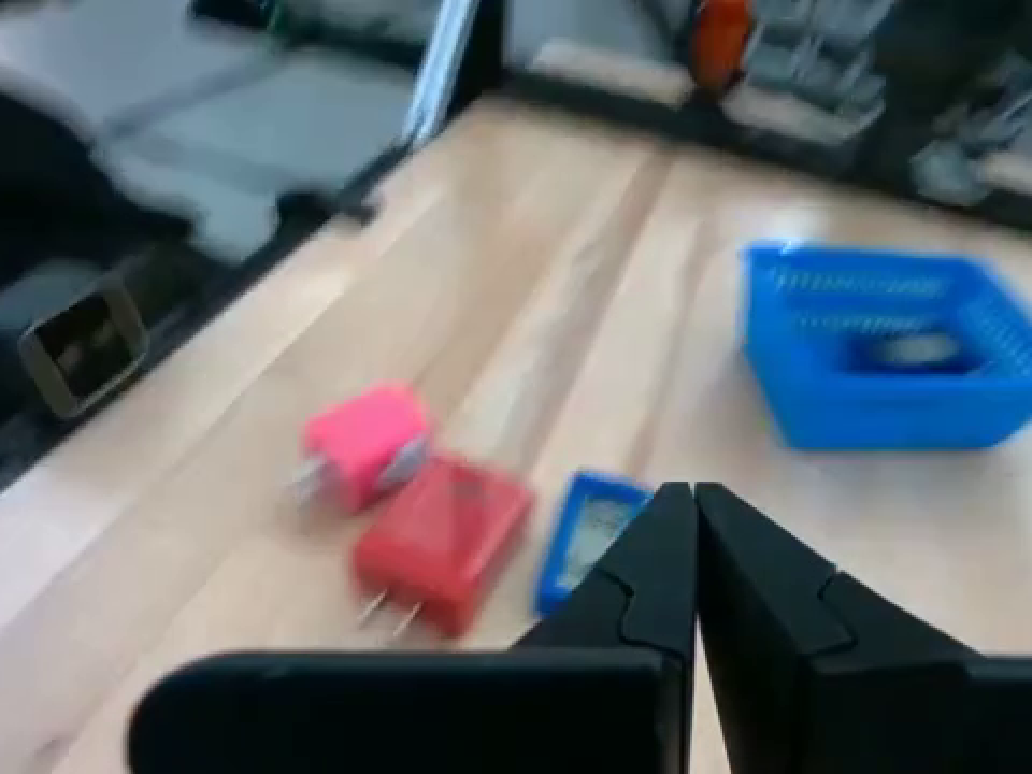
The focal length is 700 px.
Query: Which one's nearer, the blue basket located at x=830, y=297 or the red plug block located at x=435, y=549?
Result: the red plug block
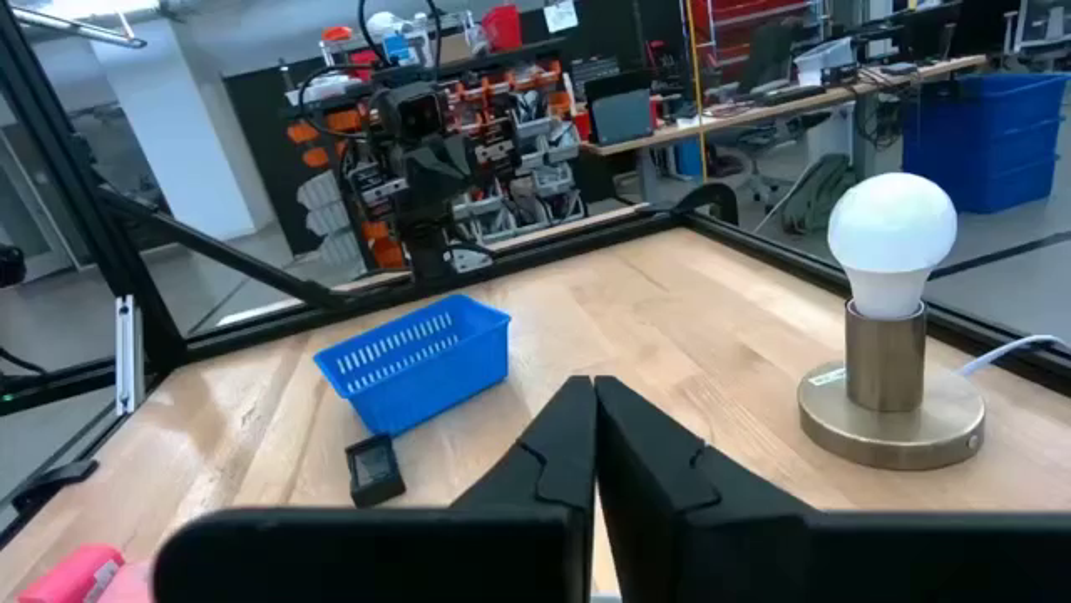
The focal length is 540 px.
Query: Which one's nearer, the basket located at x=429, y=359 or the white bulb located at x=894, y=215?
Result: the white bulb
